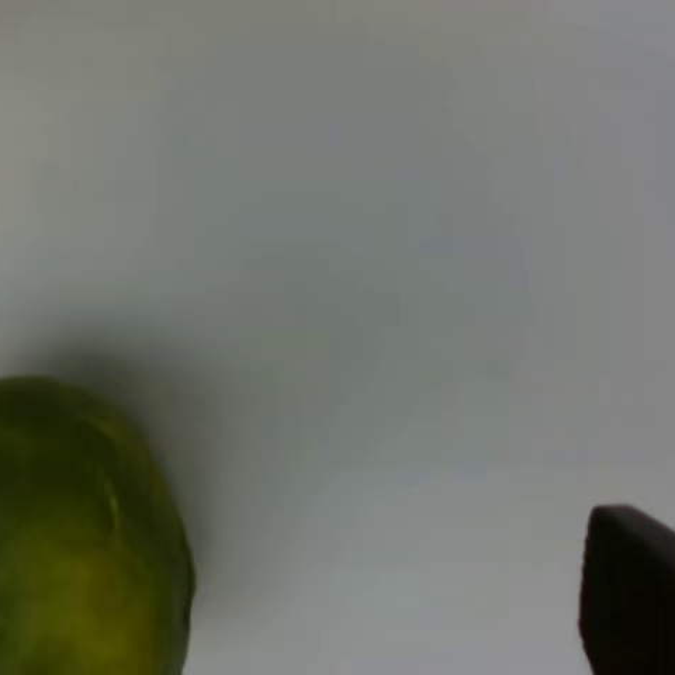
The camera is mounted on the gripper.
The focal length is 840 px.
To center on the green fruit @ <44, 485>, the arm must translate left.
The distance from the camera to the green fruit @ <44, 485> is 6.7 inches.
